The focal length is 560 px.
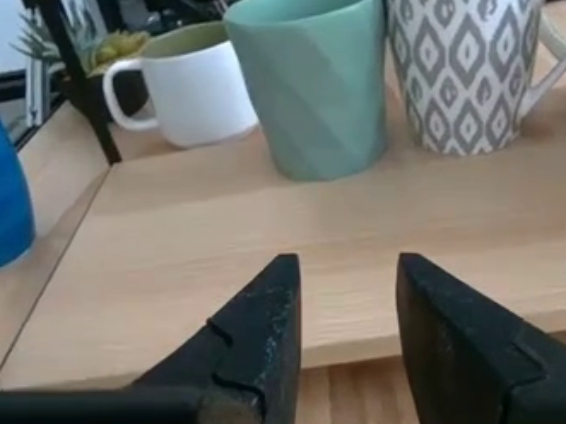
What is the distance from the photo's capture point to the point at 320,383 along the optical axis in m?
0.268

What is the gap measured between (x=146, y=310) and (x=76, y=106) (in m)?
0.462

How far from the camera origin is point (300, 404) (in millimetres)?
261

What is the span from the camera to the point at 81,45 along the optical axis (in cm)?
56.0

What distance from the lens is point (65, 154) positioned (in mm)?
556

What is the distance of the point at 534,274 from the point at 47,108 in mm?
594

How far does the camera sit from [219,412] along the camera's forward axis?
0.039m

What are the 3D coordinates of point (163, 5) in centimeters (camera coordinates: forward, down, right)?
(70.0, -26.3, -15.2)

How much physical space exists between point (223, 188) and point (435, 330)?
27.3 cm

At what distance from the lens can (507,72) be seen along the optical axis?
28.1 cm

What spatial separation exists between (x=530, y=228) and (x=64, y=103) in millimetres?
596

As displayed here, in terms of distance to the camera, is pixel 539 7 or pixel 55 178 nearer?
pixel 539 7

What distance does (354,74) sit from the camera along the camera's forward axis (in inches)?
11.34

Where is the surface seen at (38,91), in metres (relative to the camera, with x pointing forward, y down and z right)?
(0.648, -0.141, -0.284)

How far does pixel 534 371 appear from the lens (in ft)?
0.208

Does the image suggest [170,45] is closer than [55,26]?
No

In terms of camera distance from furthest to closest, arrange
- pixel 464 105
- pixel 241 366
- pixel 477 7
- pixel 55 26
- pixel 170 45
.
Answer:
pixel 170 45
pixel 55 26
pixel 464 105
pixel 477 7
pixel 241 366

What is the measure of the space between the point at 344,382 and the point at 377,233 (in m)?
0.073

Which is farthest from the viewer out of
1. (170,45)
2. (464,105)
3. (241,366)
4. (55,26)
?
(170,45)

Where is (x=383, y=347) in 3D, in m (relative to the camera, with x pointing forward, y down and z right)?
(0.223, 0.054, 0.040)

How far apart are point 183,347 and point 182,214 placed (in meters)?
0.268

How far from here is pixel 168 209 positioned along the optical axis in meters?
0.339

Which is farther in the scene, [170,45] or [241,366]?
[170,45]
